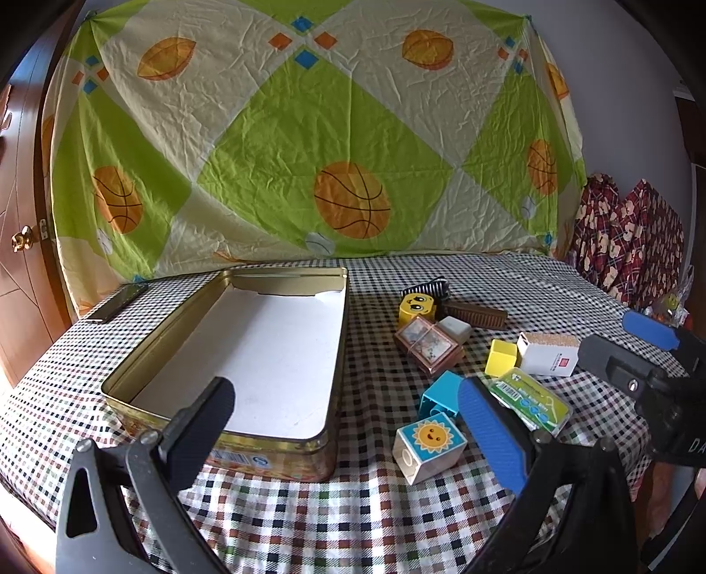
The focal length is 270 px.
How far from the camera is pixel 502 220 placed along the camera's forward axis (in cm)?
57.3

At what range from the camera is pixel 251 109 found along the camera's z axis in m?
0.39

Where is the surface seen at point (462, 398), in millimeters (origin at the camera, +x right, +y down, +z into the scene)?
(50, 41, 102)

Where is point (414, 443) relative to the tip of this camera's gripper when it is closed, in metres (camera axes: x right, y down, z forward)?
(0.043, 0.053, 0.017)

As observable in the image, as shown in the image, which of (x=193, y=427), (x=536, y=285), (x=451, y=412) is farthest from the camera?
(x=536, y=285)

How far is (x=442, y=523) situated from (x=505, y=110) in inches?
30.37

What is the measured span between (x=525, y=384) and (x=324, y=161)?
47.5 centimetres

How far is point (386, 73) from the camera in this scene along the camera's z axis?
15.51 inches

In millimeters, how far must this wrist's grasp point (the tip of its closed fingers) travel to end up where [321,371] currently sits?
127

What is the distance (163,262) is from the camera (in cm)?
47.7

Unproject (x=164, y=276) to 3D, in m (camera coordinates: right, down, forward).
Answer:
(-0.394, -0.056, 0.491)

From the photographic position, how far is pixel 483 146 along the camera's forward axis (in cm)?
48.9

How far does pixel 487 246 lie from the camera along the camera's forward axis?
0.60m

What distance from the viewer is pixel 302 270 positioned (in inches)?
15.24

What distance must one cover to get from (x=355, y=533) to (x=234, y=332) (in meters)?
0.26

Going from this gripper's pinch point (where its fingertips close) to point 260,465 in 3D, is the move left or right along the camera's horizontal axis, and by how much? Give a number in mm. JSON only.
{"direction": "left", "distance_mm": 53}

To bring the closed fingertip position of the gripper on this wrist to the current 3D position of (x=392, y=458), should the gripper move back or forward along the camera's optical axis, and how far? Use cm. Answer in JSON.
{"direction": "forward", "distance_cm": 3.5}

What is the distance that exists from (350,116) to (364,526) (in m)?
0.58

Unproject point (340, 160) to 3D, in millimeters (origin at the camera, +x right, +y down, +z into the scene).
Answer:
(-8, -269, 464)

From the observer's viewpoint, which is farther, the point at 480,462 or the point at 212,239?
the point at 212,239

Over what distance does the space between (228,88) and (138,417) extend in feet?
1.76

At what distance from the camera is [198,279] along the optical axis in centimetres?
50.7

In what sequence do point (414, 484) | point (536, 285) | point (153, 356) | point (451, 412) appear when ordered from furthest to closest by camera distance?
1. point (536, 285)
2. point (153, 356)
3. point (451, 412)
4. point (414, 484)

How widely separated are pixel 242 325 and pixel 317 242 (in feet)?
0.91

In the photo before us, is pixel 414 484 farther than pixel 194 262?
No

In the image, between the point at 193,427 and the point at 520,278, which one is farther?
the point at 520,278

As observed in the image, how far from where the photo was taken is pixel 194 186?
44.4cm
